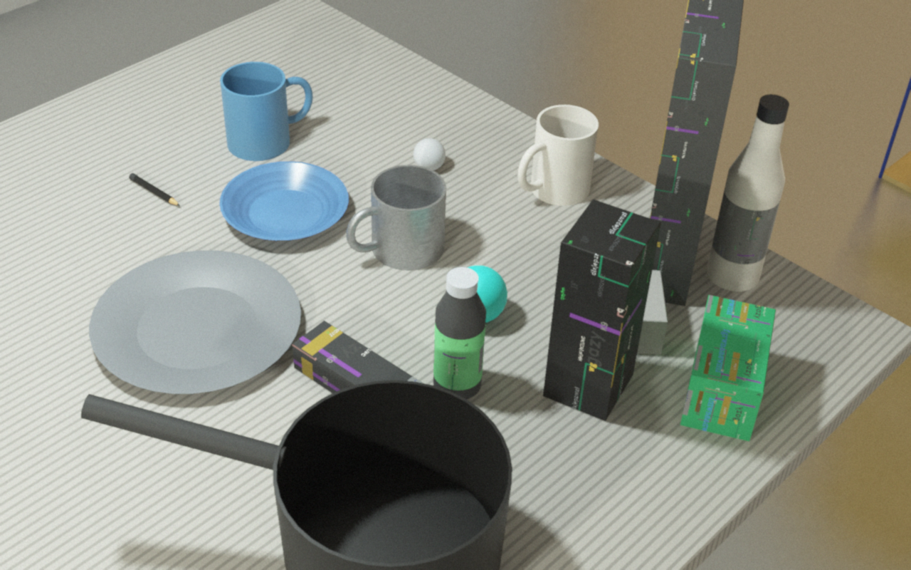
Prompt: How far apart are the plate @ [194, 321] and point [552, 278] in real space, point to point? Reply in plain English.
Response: That's roughly 0.40 m.

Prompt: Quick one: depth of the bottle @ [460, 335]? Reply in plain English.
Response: Maybe 1.19 m.

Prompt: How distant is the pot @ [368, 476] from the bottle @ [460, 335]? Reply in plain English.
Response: About 0.16 m apart.

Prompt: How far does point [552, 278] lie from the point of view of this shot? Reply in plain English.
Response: Looks like 1.40 m.

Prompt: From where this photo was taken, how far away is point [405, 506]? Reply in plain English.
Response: I'd say 1.15 m.

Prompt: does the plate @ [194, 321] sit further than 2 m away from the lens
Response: Nope.

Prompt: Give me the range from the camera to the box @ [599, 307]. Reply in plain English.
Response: Approximately 1.15 m.

